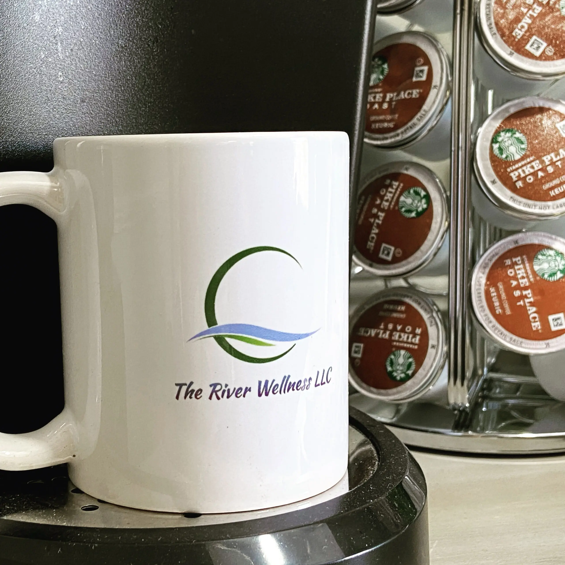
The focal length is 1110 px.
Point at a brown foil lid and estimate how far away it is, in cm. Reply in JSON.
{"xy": [396, 346], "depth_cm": 49.1}
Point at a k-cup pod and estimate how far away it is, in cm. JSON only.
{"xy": [409, 96], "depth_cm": 47.9}
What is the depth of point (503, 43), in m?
0.456
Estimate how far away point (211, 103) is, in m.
0.368
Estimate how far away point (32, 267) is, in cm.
34.6
